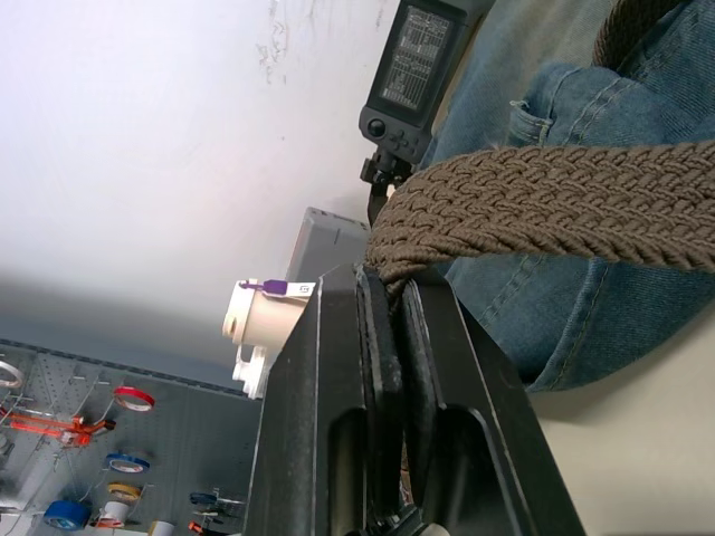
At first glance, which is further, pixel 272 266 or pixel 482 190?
pixel 272 266

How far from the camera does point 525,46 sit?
32.2cm

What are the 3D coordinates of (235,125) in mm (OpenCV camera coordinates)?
(-182, -210, 669)

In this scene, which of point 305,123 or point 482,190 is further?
point 305,123

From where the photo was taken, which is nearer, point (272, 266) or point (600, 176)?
point (600, 176)

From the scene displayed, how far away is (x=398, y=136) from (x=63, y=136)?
55.6 cm

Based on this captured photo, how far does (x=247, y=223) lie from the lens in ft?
2.571

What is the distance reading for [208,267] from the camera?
0.856m

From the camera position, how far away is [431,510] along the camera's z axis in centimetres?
6.5

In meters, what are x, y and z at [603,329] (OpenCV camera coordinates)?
(0.095, 0.025, 0.165)

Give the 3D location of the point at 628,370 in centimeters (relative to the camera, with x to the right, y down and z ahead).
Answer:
(11.3, 4.4, 17.8)

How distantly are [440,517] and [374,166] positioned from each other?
20.63 inches

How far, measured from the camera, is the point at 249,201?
0.754 meters

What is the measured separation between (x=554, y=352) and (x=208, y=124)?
63.1cm

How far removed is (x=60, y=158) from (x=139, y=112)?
0.183m

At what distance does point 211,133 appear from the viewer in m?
0.681

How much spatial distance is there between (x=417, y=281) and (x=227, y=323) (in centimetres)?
54.0

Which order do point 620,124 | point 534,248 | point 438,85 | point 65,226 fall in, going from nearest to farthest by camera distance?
1. point 534,248
2. point 620,124
3. point 438,85
4. point 65,226

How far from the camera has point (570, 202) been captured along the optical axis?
2.94 inches

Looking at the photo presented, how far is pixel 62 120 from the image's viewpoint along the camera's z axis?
2.255 ft

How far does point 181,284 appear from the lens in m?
0.888

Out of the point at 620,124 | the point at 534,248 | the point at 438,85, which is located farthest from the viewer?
the point at 438,85

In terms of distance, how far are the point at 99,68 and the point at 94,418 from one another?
892 millimetres
